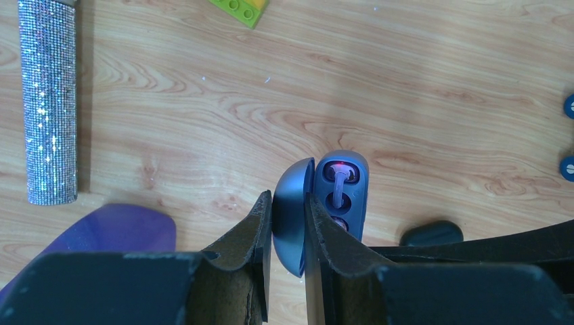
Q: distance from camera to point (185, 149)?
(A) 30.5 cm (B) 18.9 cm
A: A
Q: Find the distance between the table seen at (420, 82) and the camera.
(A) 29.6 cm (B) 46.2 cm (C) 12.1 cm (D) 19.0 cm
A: A
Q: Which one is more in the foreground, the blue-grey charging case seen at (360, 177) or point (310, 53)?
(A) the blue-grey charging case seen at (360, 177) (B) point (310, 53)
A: A
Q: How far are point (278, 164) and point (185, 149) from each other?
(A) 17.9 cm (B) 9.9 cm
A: B
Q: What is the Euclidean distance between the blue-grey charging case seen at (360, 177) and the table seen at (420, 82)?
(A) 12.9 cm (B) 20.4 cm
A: B
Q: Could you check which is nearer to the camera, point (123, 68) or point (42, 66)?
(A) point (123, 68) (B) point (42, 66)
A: B
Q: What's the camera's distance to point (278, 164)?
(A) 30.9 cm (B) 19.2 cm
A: A
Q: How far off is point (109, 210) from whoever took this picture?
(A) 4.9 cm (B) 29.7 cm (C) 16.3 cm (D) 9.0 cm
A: B
